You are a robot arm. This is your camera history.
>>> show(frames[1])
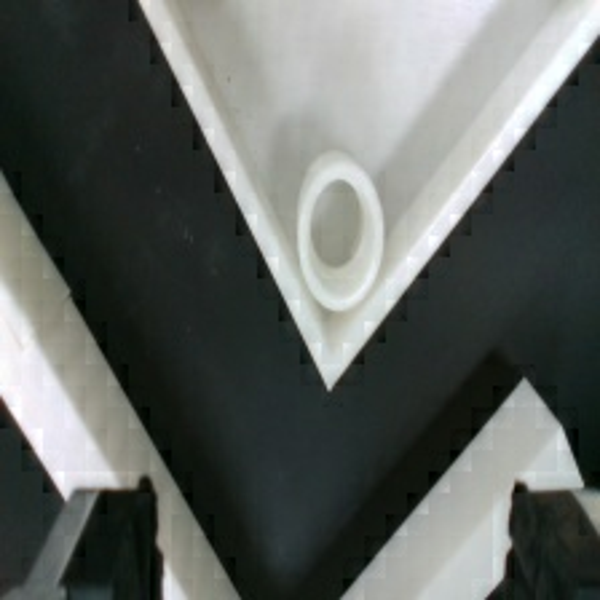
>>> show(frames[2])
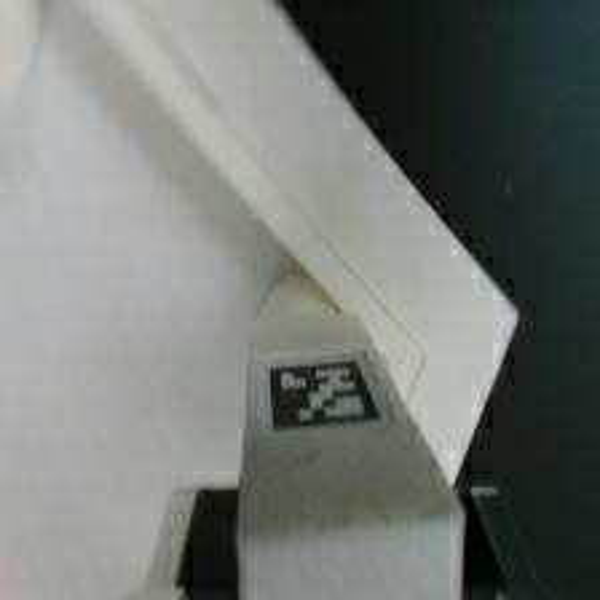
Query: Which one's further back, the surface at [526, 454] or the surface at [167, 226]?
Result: the surface at [526, 454]
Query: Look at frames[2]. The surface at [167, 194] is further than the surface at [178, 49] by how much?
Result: ~30 mm
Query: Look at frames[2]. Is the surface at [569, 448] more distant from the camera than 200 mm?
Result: no
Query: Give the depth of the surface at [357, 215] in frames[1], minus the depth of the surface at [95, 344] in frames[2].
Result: 41 mm
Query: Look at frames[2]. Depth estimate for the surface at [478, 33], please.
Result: ~142 mm
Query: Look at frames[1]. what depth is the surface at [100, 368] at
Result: ~183 mm
